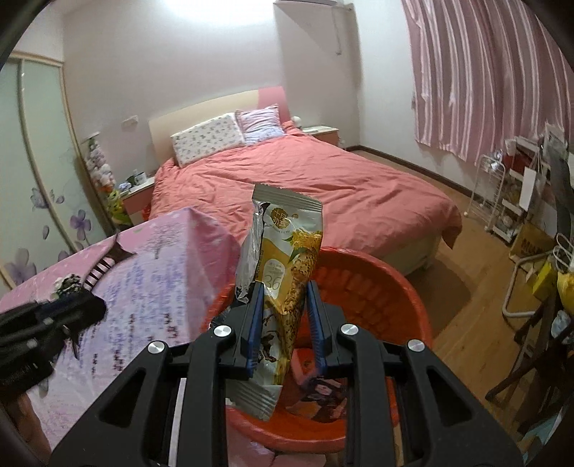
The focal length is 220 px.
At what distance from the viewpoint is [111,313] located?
0.256 m

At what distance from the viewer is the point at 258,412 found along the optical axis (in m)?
0.077

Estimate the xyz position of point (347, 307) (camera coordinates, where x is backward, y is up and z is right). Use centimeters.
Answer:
(-36.4, -12.8, 10.7)

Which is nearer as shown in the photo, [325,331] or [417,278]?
[325,331]

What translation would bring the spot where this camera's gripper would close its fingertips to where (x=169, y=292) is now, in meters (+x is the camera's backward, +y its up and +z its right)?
(-0.158, -0.050, -0.173)

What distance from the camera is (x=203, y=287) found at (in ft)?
1.113

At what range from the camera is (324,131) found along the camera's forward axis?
2219 mm

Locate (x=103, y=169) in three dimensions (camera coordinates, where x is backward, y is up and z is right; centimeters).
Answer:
(-157.4, 64.4, -182.3)

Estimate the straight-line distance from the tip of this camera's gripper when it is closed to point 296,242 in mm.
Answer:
32

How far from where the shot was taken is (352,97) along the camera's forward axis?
2.477 meters

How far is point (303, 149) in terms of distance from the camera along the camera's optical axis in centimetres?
163.9

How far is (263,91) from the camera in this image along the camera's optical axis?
1.997 meters

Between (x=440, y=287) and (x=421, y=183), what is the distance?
57.3 cm

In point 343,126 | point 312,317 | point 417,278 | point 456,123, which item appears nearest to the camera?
point 312,317

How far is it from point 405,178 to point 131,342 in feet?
4.013

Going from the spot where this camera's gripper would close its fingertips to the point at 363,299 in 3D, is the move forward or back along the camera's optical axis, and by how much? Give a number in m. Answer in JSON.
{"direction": "forward", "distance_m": 0.201}

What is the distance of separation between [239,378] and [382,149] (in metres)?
3.030

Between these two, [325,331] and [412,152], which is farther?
[412,152]

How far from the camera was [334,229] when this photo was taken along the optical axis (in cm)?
75.4

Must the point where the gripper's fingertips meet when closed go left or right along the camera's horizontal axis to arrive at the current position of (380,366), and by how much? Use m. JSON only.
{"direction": "right", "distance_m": 0.029}

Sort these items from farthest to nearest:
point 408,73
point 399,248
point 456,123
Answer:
point 408,73, point 456,123, point 399,248

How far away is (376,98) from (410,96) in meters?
0.537

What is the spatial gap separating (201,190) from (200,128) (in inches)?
37.77

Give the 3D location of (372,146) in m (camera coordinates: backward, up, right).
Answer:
(-2.700, 1.193, 1.166)

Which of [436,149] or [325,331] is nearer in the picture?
[325,331]

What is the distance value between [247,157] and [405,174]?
1.200 meters

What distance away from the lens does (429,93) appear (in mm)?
1502
